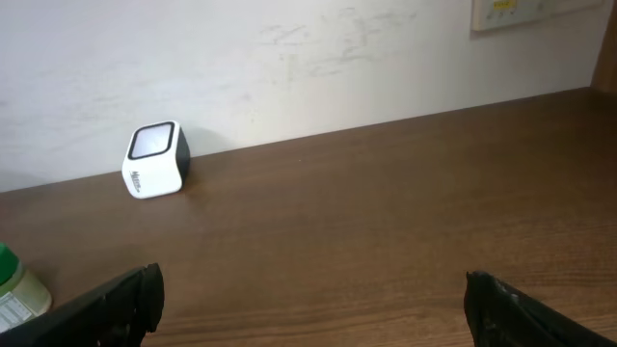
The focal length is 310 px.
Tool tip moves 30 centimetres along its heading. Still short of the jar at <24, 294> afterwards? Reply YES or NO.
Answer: NO
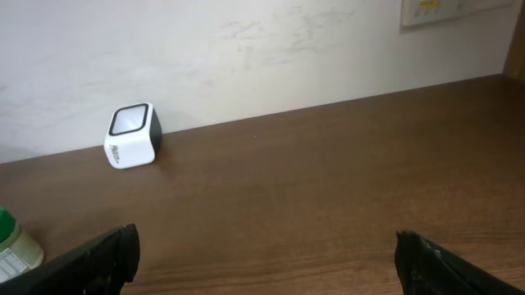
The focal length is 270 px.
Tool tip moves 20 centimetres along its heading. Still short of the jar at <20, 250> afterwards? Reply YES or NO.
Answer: NO
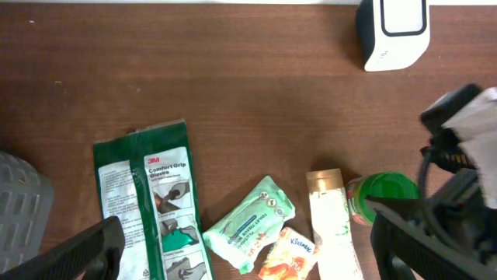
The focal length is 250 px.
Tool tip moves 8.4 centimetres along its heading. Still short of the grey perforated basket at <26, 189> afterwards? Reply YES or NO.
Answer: YES
